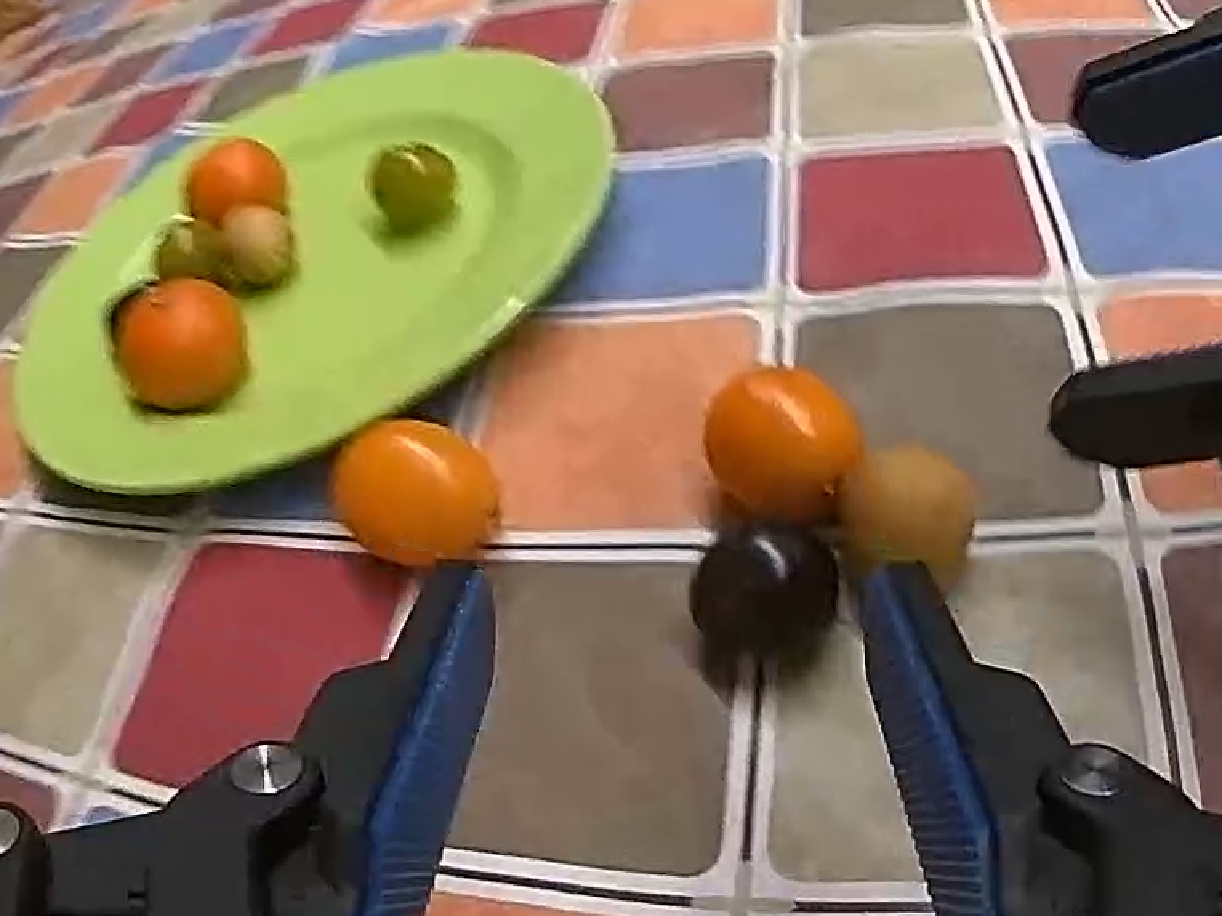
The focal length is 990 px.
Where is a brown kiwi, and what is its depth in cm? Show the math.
Pixel: (907, 505)
Opposite edges: (842, 486), (973, 533)
Span in pixels = √((973 − 842)² + (533 − 486)²) = 139 px
Actual span ≈ 2.7 cm
Distance = focal length × actual span / span in pixels = 990 × 2.7 / 139 = 19.2 cm
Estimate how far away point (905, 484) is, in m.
0.178
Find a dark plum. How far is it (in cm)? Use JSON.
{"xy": [766, 588], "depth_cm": 17.4}
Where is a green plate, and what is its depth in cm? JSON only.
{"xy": [514, 208], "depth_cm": 29.8}
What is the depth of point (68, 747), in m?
0.192
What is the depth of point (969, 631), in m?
0.178
